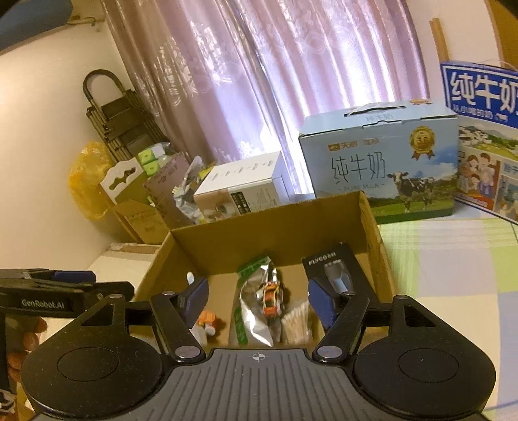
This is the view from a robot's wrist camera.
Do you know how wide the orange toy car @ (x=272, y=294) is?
29 mm.

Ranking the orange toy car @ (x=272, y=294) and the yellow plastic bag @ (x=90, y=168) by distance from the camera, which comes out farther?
The yellow plastic bag.

